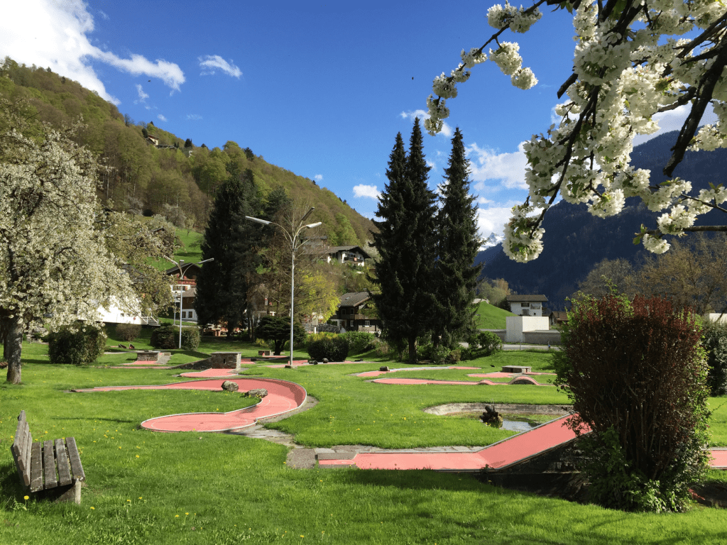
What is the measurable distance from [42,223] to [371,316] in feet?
132

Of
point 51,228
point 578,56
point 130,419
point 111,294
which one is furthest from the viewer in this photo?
point 111,294

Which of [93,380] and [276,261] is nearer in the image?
[93,380]

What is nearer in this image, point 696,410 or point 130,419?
point 696,410

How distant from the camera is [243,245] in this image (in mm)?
53906

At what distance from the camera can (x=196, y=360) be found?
29672mm

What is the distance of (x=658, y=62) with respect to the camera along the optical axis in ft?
12.1

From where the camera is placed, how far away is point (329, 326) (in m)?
64.9

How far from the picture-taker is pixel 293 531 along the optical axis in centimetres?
492

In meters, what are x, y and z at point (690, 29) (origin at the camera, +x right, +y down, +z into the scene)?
(2.90, -2.16, 3.86)

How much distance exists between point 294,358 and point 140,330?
25.2 m

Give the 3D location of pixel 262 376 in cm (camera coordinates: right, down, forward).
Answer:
(-474, 487, 2036)

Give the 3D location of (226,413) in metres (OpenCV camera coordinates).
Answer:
(-3.96, 4.09, 12.61)

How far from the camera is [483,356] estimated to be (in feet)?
113

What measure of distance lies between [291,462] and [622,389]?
571 cm

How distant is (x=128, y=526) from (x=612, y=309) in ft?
23.4

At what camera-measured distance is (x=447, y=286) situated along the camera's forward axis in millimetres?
33469

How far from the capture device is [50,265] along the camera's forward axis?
1523 centimetres

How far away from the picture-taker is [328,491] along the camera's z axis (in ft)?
20.7

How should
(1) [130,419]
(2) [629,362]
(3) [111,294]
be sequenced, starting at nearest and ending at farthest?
1. (2) [629,362]
2. (1) [130,419]
3. (3) [111,294]

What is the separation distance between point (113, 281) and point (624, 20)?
19.4 metres

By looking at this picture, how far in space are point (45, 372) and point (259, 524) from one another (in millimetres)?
19288

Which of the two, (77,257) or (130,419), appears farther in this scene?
(77,257)
